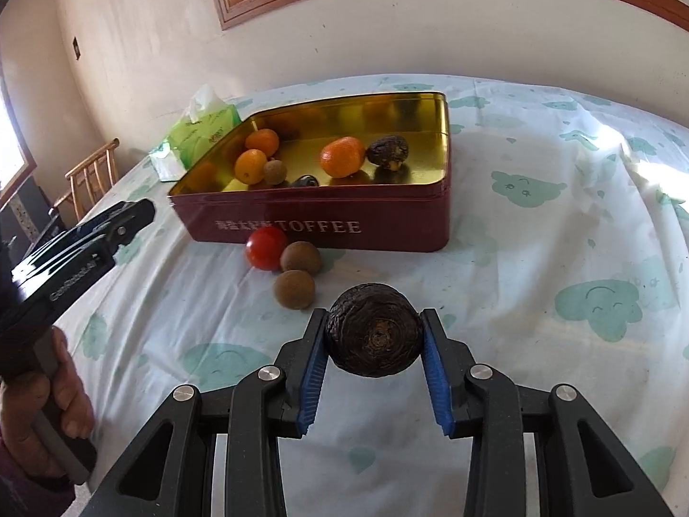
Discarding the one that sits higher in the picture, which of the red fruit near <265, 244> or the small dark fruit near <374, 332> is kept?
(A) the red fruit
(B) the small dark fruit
B
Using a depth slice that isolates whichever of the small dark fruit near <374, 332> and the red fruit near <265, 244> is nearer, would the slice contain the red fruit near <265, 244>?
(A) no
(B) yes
A
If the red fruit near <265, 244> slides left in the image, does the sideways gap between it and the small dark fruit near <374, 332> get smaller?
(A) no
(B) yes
A
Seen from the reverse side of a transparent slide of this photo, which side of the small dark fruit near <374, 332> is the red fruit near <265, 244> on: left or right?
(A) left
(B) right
B
